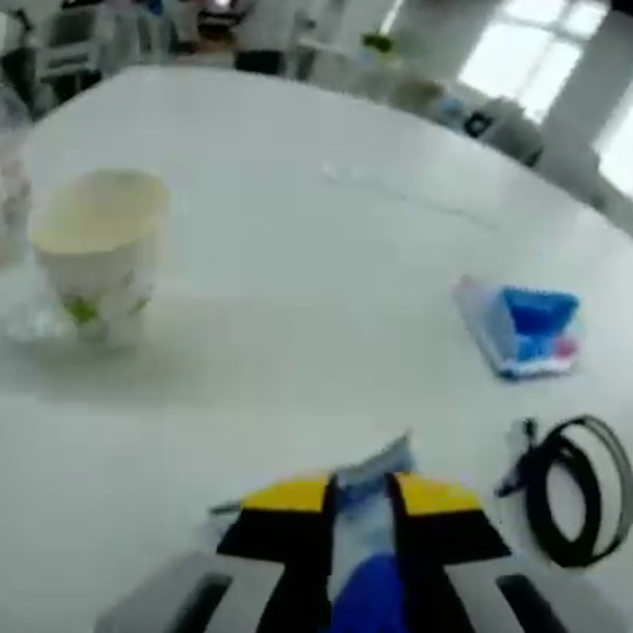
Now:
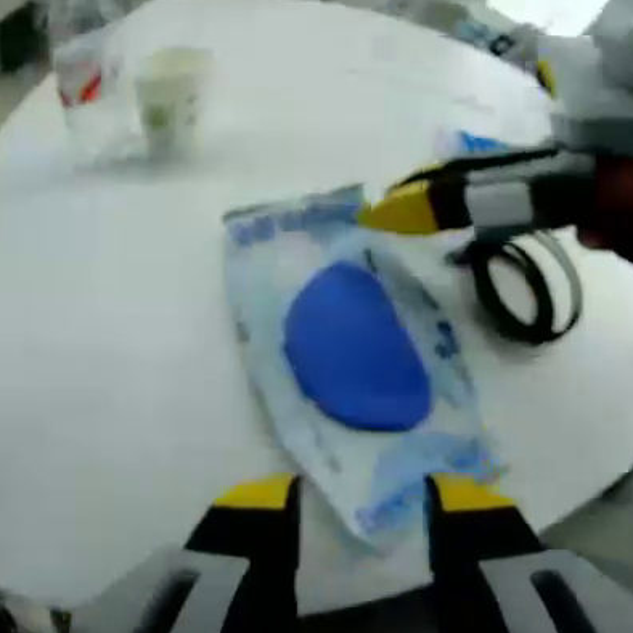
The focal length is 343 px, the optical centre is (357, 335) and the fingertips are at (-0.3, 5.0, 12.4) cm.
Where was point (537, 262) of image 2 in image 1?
[589, 459]
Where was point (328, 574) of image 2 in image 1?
out of view
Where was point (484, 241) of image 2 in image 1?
[536, 449]
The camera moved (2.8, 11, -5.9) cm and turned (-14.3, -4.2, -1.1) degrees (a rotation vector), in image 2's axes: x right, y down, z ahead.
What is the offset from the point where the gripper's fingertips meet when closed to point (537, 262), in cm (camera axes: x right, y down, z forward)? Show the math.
Match in image 1: (589, 459)
Lens distortion: too large to triangulate
Depth by eye ≈ 27.1 cm
Right of the camera ≈ 16.0 cm
Down from the camera ≈ -6.5 cm
Offset = (right, down, depth) − fingertips = (16.0, -6.5, 27.1) − (-0.3, 5.0, 12.4) = (16.3, -11.5, 14.7) cm
Between the fingers? no
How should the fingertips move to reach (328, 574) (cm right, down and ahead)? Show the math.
Match in image 1: out of view, so can't triangulate
Depth by eye ≈ 13.9 cm
Right of the camera ≈ -1.4 cm
Down from the camera ≈ 11.8 cm
Offset = (right, down, depth) − fingertips = (-1.4, 11.8, 13.9) − (-0.3, 5.0, 12.4) = (-1.1, 6.8, 1.5) cm
Between the fingers? no
